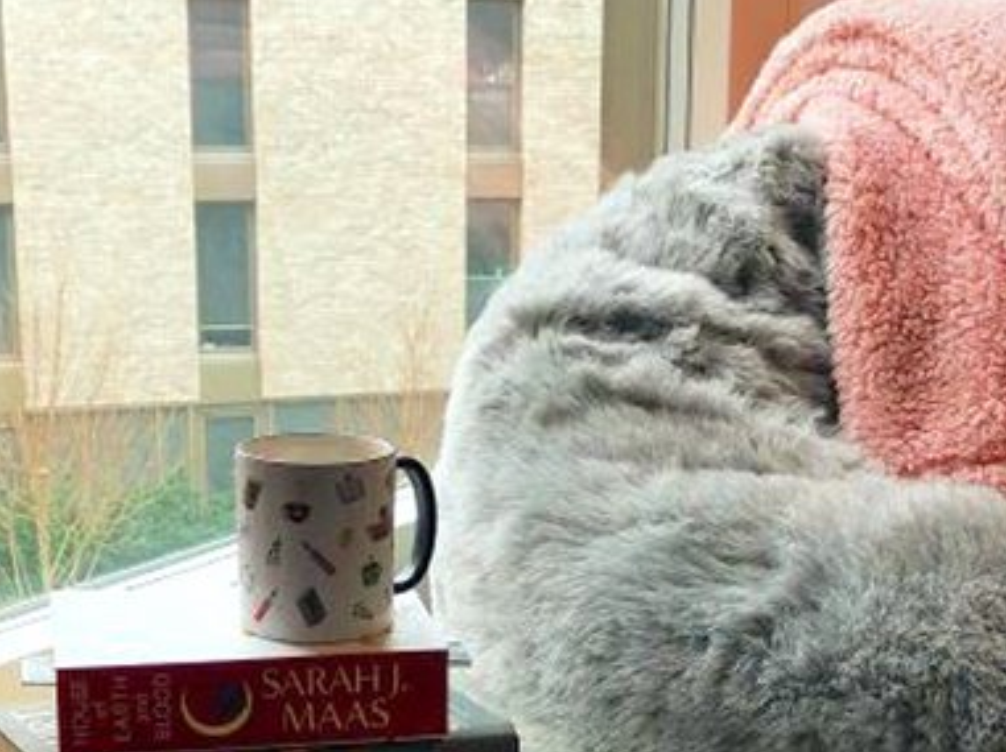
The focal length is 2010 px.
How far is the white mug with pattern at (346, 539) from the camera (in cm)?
98.8
